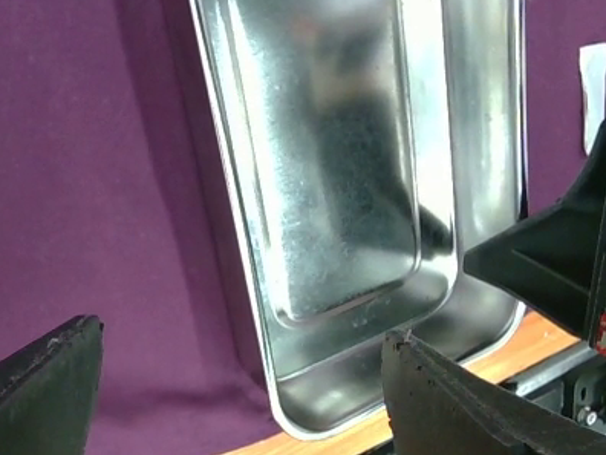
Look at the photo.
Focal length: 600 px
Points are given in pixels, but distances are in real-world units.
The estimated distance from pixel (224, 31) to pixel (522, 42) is 0.163 m.
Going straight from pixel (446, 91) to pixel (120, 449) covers 0.242 m.
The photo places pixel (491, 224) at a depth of 0.350 m.
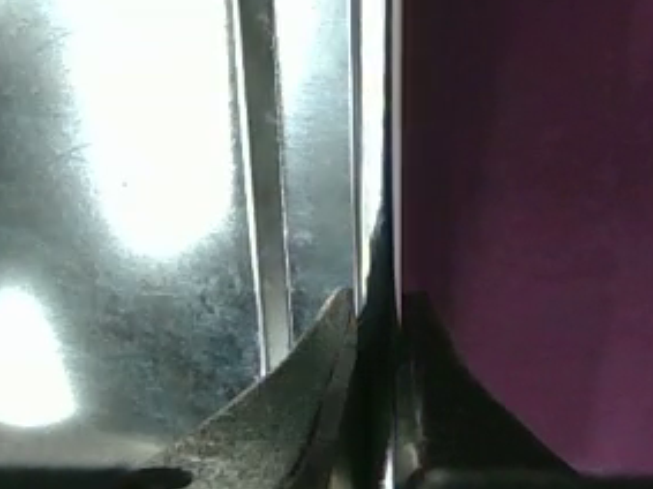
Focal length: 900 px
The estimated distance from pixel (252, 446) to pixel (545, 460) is 0.027 m.
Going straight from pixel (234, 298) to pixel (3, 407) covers 0.074 m.
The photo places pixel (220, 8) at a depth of 0.149 m.
